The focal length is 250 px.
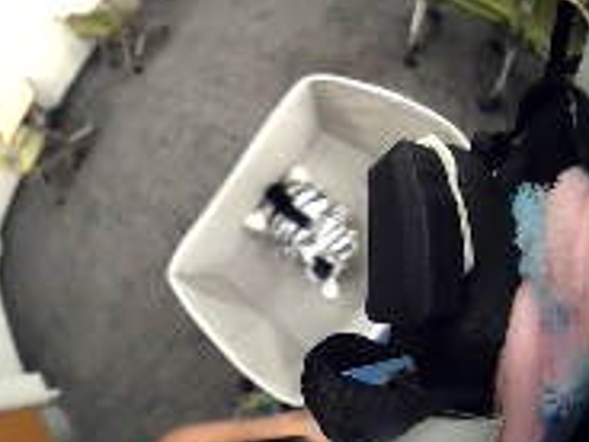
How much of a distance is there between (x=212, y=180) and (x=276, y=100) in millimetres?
572

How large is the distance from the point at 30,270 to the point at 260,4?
9.535 feet

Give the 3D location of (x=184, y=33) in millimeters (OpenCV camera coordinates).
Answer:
(-731, -1482, 1474)

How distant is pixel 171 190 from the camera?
1277 mm

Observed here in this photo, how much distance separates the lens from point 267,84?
1331 mm

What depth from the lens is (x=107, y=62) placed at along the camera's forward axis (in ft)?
4.923

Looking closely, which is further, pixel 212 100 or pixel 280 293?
pixel 212 100

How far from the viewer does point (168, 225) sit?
1.252m

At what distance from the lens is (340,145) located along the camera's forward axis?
443 millimetres

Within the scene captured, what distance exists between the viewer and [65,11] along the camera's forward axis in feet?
3.293

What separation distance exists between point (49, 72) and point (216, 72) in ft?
5.725

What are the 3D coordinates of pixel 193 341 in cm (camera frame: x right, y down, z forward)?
(-44.7, 63.9, 118.3)

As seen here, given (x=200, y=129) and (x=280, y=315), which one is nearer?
(x=280, y=315)

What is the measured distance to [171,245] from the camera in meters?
1.241

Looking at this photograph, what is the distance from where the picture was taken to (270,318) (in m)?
0.418

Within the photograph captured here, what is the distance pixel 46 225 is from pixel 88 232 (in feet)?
1.809

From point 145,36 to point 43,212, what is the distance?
1844 mm

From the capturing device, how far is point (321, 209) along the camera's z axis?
396mm

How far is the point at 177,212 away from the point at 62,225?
103.5cm

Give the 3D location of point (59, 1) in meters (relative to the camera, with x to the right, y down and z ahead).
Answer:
(-1.847, -1.973, 0.910)
